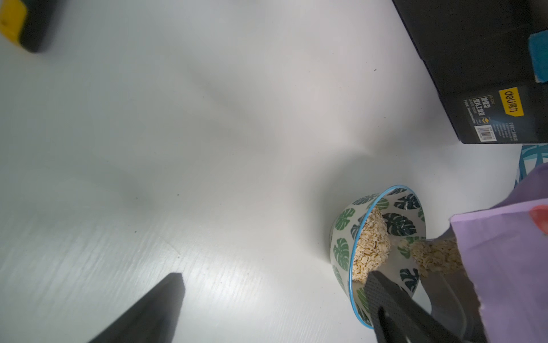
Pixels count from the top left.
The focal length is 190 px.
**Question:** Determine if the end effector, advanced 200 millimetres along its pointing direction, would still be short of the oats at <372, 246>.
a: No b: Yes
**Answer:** a

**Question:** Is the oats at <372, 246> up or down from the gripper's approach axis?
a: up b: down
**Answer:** b

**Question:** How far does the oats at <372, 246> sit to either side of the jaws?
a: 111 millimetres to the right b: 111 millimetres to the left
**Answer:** a

